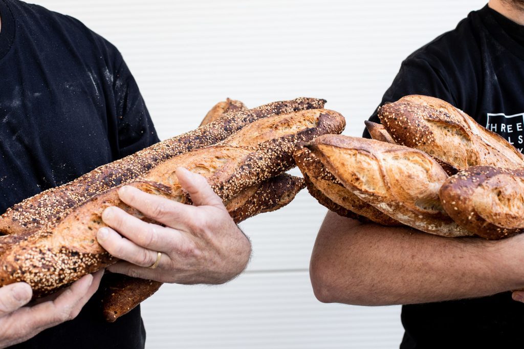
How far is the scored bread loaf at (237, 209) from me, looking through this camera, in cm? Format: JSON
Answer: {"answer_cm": 85.3}
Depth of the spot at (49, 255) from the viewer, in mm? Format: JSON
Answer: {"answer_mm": 727}
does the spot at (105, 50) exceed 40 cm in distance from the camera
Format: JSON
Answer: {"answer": true}
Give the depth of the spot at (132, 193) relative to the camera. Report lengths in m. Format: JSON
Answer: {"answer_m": 0.738}
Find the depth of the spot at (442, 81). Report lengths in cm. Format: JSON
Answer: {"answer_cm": 93.4}
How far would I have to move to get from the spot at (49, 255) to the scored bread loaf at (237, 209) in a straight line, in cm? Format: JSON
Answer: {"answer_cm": 22.3}
